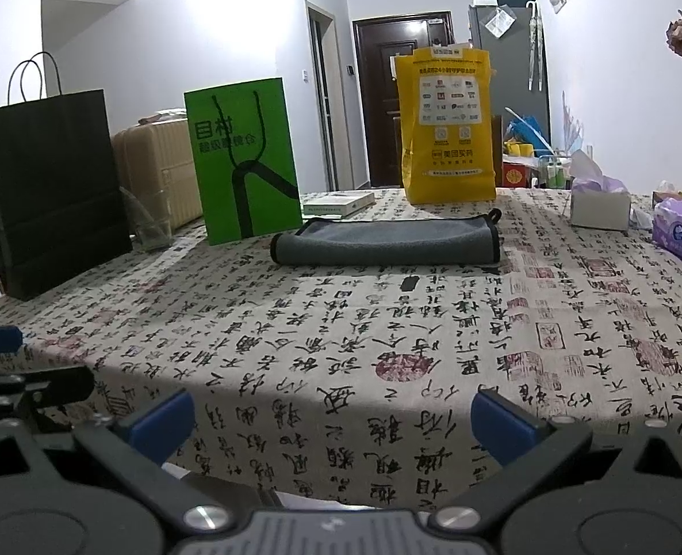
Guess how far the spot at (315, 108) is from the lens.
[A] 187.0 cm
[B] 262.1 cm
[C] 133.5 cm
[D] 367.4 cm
D

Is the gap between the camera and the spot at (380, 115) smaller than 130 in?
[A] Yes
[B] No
B

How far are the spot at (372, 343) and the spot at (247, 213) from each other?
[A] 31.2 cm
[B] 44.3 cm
B

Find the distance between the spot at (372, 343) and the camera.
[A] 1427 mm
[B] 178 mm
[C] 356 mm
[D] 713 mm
C

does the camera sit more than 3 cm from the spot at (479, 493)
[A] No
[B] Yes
B

